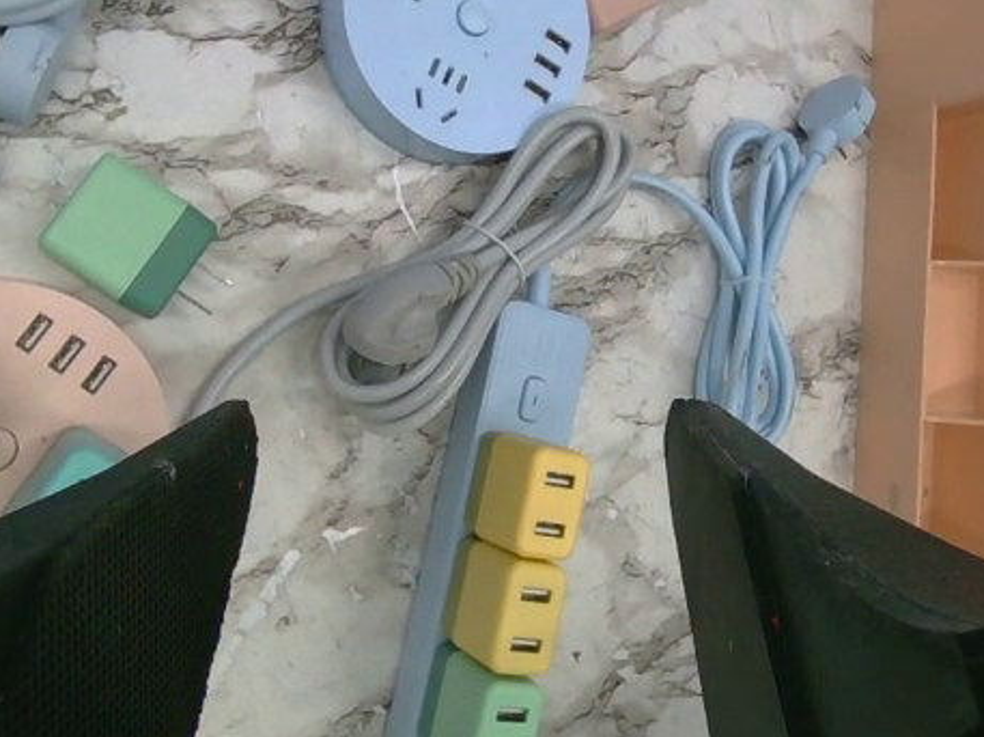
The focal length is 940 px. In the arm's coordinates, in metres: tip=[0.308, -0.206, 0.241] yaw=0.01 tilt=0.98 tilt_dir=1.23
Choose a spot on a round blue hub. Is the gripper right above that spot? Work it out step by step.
Round blue hub: at (457, 20)
Spot straight below the gripper: (198, 362)
Gap right in the picture ≈ 0.091 m
Gap up in the picture ≈ 0.134 m
Picture right, in the arm's axes = (cos(yaw), sin(yaw)) = (cos(0.01), sin(0.01)) = (1.000, 0.010)
Picture up, in the arm's axes = (-sin(yaw), cos(yaw)) = (-0.010, 1.000)
Move = gap right · picture right + gap up · picture up = 0.091 · (1.000, 0.010) + 0.134 · (-0.010, 1.000) = (0.090, 0.135) m
Goal = tip + move = (0.308, -0.206) + (0.090, 0.135) = (0.398, -0.071) m
Length of the move = √(0.090² + 0.135²) = 0.162 m
Lined up (within 0.02 m)? 0.162 ≥ 0.02, so no
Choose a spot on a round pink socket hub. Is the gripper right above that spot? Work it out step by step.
Round pink socket hub: at (16, 399)
Spot straight below the gripper: (198, 362)
Gap right in the picture ≈ -0.062 m
Gap up in the picture ≈ -0.009 m
Picture right, in the arm's axes = (cos(yaw), sin(yaw)) = (cos(0.01), sin(0.01)) = (1.000, 0.010)
Picture up, in the arm's axes = (-sin(yaw), cos(yaw)) = (-0.010, 1.000)
Move = gap right · picture right + gap up · picture up = -0.062 · (1.000, 0.010) + (-0.009) · (-0.010, 1.000) = (-0.062, -0.010) m
Goal = tip + move = (0.308, -0.206) + (-0.062, -0.010) = (0.246, -0.216) m
Length of the move = √((-0.062)² + (-0.010)²) = 0.063 m
Lined up (within 0.02 m)? 0.063 ≥ 0.02, so no
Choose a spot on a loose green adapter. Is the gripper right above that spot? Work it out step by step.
Loose green adapter: at (123, 231)
Spot straight below the gripper: (198, 362)
Gap right in the picture ≈ -0.030 m
Gap up in the picture ≈ 0.046 m
Picture right, in the arm's axes = (cos(yaw), sin(yaw)) = (cos(0.01), sin(0.01)) = (1.000, 0.010)
Picture up, in the arm's axes = (-sin(yaw), cos(yaw)) = (-0.010, 1.000)
Move = gap right · picture right + gap up · picture up = -0.030 · (1.000, 0.010) + 0.046 · (-0.010, 1.000) = (-0.030, 0.046) m
Goal = tip + move = (0.308, -0.206) + (-0.030, 0.046) = (0.278, -0.160) m
Length of the move = √((-0.030)² + 0.046²) = 0.055 m
Lined up (within 0.02 m)? 0.055 ≥ 0.02, so no
